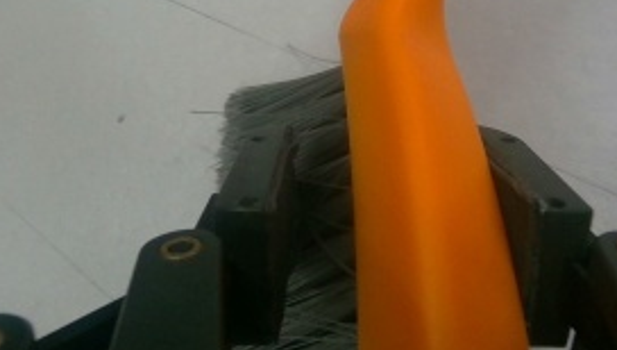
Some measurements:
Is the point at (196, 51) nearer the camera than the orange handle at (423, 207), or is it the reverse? The orange handle at (423, 207).
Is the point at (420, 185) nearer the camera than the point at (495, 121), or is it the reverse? The point at (420, 185).
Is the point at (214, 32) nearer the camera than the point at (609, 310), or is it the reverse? The point at (609, 310).
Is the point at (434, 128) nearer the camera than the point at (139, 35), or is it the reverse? The point at (434, 128).
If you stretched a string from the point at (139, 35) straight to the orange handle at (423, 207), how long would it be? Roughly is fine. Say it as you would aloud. Fifteen centimetres.
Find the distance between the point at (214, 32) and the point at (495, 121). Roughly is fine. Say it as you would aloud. Ten centimetres.
